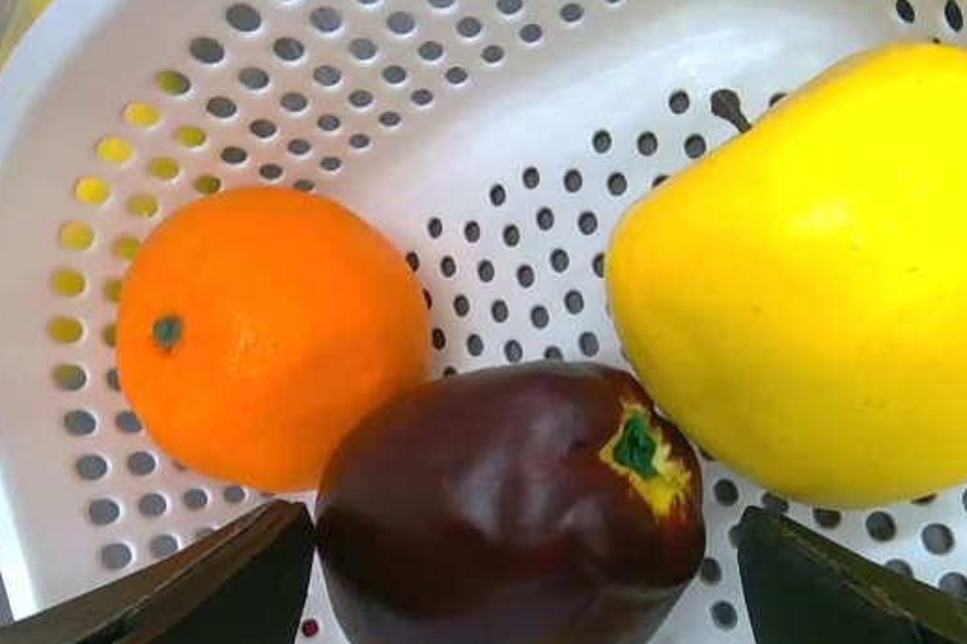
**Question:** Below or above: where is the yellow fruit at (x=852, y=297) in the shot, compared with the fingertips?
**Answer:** above

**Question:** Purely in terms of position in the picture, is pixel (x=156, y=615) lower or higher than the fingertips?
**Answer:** lower

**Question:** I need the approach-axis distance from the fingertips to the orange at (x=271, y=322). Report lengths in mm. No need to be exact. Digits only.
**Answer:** 36

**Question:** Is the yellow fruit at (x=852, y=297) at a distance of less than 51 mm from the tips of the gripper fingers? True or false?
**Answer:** false

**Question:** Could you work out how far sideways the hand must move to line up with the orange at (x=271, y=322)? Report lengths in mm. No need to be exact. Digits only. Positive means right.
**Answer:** -53

